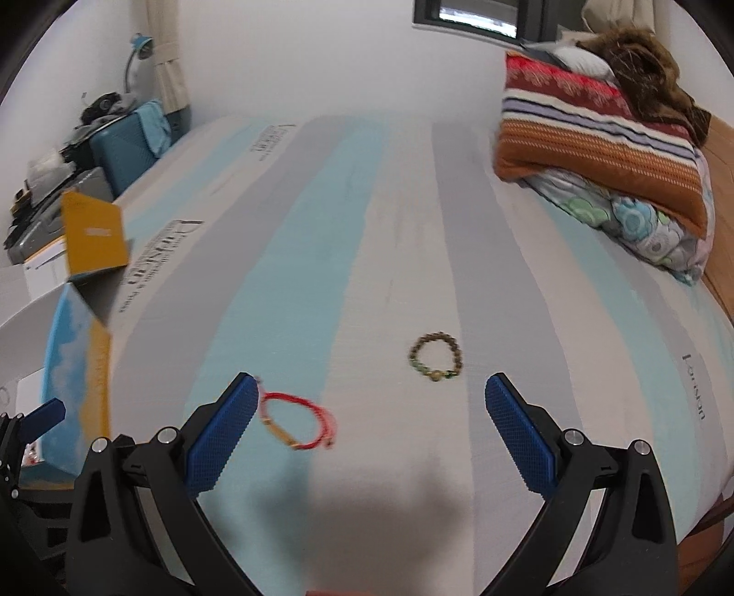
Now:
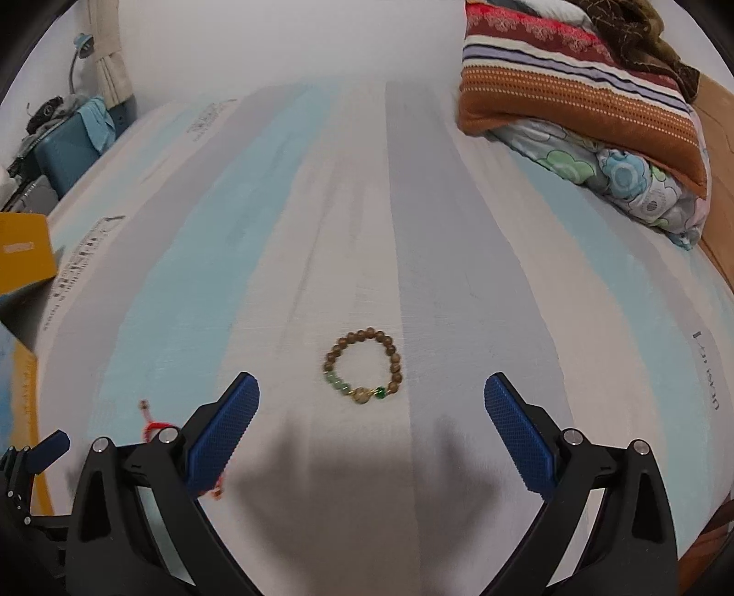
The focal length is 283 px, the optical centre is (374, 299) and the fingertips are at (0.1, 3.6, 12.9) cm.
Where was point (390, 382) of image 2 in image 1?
[455, 368]
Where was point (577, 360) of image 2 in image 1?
[582, 370]
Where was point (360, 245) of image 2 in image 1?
[427, 272]
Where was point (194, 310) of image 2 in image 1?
[299, 311]
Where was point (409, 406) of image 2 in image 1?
[467, 385]
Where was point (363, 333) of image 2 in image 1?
[435, 335]
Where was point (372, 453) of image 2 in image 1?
[441, 418]
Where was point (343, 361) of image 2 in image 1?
[422, 352]
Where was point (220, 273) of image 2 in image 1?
[317, 284]
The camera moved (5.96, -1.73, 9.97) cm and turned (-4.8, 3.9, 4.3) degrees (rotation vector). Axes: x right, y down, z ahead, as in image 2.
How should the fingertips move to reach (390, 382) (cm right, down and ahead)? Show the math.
Same point in image 1: (455, 368)
Lens distortion: too large to triangulate
Depth ≈ 20.2 cm
Right of the camera ≈ 1.2 cm
Down from the camera ≈ 6.1 cm
From the fingertips = (right, down, depth) − fingertips = (1.2, 6.1, 20.2) − (0.1, 3.6, 12.9) = (1.1, 2.5, 7.3) cm
Between the fingers? no
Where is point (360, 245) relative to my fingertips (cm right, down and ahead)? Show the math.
Same point in image 1: (427, 272)
Lens distortion: small
Corrected for the turn = (427, 272) rotated by (4.8, -3.9, -4.3) degrees = (405, 245)
Shift in x = 405 − 360 = 45 px
Pixels from centre = 405 − 374 = 31 px
Depth = (focal length × move right − pixels from centre × move ahead) ÷ shift = (283 × 5.96 − 31 × 9.97) ÷ 45 = (1686.68 − 309.07) ÷ 45 = 1377.61 ÷ 45 = 30.6 cm
Right of the camera = (x − centre x) × depth ÷ focal length = (360 − 374) × 30.6 ÷ 283 = -1.5 cm
Down from the camera = (y − centre y) × depth ÷ focal length = (245 − 299) × 30.6 ÷ 283 = -5.8 cm
From the fingertips = (right, down, depth) − fingertips = (-1.5, -5.8, 30.6) − (0.1, 3.6, 12.9) = (-1.6, -9.4, 17.7) cm
Between the fingers? no
